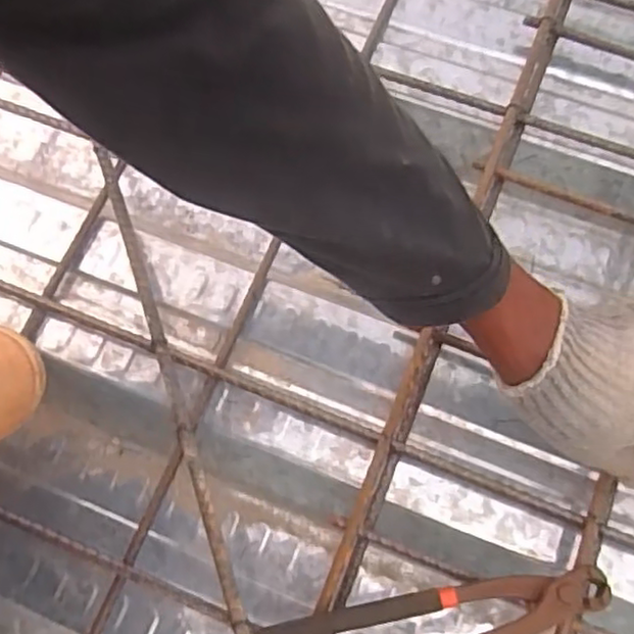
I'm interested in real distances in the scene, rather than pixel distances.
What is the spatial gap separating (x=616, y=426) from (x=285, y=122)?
9.34 inches

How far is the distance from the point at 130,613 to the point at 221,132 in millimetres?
385

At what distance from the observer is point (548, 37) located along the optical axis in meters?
0.581

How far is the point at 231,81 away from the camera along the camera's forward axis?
0.273 meters

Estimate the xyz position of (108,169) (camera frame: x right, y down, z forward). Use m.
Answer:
(-0.167, -0.117, 0.541)

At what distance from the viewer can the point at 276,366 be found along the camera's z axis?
1.685ft

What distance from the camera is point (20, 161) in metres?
0.639

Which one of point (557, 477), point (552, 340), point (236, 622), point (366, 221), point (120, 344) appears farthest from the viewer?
point (120, 344)

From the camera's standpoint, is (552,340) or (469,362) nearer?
(552,340)

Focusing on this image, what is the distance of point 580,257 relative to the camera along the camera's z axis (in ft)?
1.926

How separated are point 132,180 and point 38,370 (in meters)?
0.226

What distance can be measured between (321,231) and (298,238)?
0.015 m

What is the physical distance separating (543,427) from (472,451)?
0.116 meters

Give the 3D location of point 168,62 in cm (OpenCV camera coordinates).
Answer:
(-5.6, -9.7, 25.9)

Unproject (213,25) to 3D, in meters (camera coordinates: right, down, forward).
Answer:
(-0.040, -0.113, 0.264)

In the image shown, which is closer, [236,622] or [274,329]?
[236,622]

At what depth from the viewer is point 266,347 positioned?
1.703 feet

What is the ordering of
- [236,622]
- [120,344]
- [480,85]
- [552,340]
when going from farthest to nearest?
1. [480,85]
2. [120,344]
3. [236,622]
4. [552,340]

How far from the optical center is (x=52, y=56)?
0.238 metres

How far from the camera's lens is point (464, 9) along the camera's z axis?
2.008 ft

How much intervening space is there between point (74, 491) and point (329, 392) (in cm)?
22.0

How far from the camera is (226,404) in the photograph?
1.647ft
